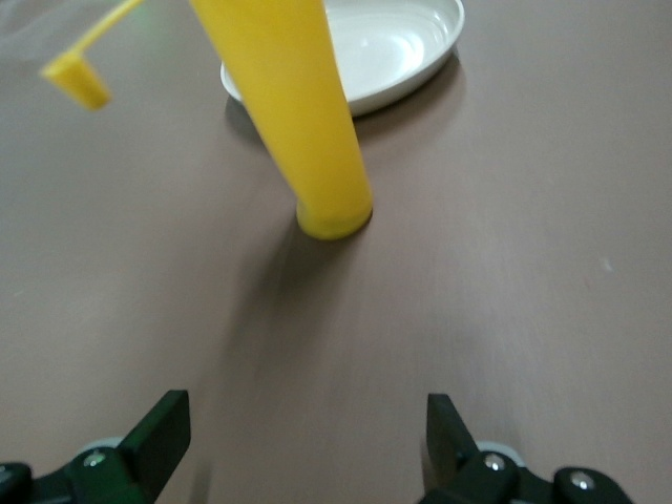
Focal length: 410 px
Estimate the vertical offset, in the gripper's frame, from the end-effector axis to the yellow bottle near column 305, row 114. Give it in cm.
up by 11.4

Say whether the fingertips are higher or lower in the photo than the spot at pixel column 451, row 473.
higher

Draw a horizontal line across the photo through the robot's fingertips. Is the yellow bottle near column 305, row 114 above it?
yes

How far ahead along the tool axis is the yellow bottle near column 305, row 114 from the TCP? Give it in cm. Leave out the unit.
0.7

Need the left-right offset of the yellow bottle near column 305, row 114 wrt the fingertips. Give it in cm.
left by 0.2

